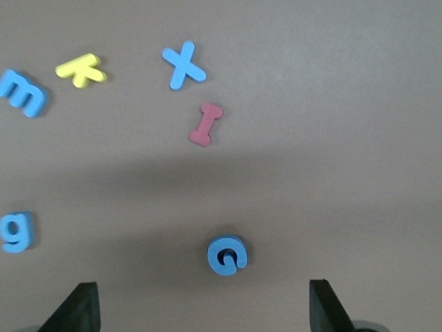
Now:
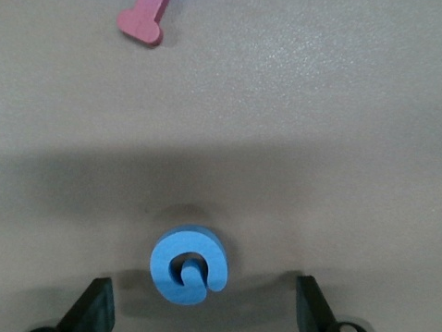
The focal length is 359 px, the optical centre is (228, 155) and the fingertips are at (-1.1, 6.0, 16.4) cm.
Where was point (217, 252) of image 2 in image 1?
[241, 248]
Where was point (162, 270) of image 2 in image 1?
[213, 257]
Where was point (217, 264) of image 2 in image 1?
[242, 254]
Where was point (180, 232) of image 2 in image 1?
[223, 238]
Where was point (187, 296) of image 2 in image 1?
[226, 270]
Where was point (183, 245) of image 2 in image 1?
[224, 245]
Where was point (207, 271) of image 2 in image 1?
[237, 257]
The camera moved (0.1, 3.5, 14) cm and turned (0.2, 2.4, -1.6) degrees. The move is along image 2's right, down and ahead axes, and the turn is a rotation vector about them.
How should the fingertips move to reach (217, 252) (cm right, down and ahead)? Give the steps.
In image 1: (241, 248)
Lens distortion: small
Without the rotation = (241, 248) rotated by (-0.2, -2.4, 1.6) degrees = (223, 249)
Shift in x = 223 - 217 = 6 px, too small to triangulate
Depth ≈ 14.5 cm
Right of the camera = (x - centre x) · depth / focal length = (217 - 228) · 14.5 / 359 = -0.4 cm
Down from the camera = (y - centre y) · depth / focal length = (252 - 155) · 14.5 / 359 = 3.9 cm
Offset = (right, down, depth) - fingertips = (-0.4, 3.9, 14.5) - (-1.1, 6.0, 16.4) = (0.7, -2.1, -1.9) cm
If I closed now, would that point be between the fingertips? no
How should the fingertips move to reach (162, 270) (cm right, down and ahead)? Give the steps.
In image 1: (213, 257)
Lens distortion: small
Without the rotation = (213, 257) rotated by (-0.2, -2.4, 1.6) degrees = (195, 258)
Shift in x = 195 - 162 = 33 px
Pixels from centre = 195 - 228 = -33 px
Depth = (focal length · move right - pixels from centre · move ahead) / shift = (359 · 0.1 - (-33) · 14) / 33 = (35.9 - (-462)) / 33 = 497.9 / 33 = 15.1 cm
Right of the camera = (x - centre x) · depth / focal length = (162 - 228) · 15.1 / 359 = -2.8 cm
Down from the camera = (y - centre y) · depth / focal length = (270 - 155) · 15.1 / 359 = 4.8 cm
Offset = (right, down, depth) - fingertips = (-2.8, 4.8, 15.1) - (-1.1, 6.0, 16.4) = (-1.7, -1.2, -1.3) cm
If I closed now, would that point be between the fingertips? maybe
